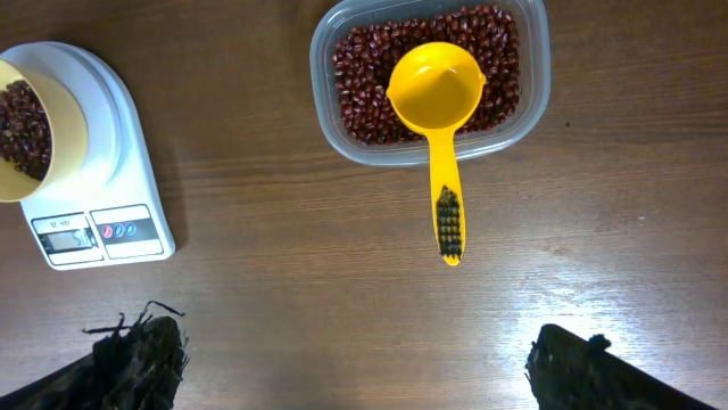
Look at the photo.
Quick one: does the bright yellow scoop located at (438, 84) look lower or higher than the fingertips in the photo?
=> The bright yellow scoop located at (438, 84) is higher in the photo.
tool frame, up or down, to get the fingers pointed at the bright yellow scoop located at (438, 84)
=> Shift up.
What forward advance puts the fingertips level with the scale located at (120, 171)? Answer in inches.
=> Roughly 10.4in ahead of the tips.
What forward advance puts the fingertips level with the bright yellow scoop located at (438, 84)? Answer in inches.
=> Roughly 8.4in ahead of the tips.
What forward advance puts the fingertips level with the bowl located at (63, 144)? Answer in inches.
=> Roughly 8.7in ahead of the tips.
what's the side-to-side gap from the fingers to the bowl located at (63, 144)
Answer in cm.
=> Maybe 24.8cm left.
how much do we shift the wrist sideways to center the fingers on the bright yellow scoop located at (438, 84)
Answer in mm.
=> Looks like 56mm right.
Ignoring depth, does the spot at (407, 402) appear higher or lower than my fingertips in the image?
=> In the image, the spot at (407, 402) appears lower than the fingertips.
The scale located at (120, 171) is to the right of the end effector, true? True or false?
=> false
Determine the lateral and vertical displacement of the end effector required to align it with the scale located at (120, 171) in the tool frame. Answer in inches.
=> Go 9.3in left and 1.9in down.
